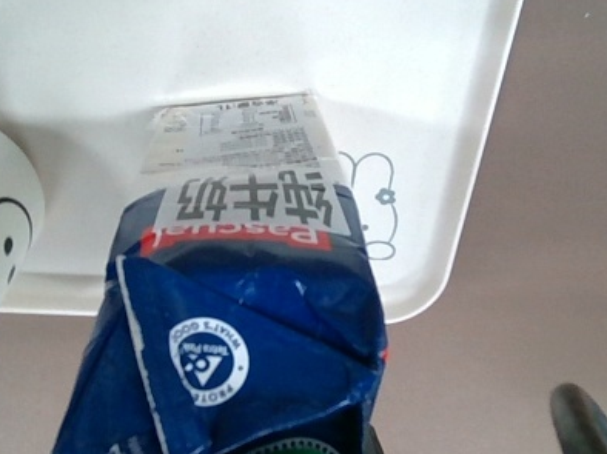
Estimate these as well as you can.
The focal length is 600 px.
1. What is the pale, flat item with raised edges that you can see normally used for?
It is a tray, normally used for holding or carrying things such as food and drinks.
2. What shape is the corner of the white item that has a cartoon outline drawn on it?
The corner is rounded.
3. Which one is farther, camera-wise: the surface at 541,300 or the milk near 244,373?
the surface at 541,300
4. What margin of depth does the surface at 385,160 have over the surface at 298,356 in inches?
7.1 inches
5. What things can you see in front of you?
A blue milk carton, a white tray, part of a white object with a face on it, and a dark object at the lower right.
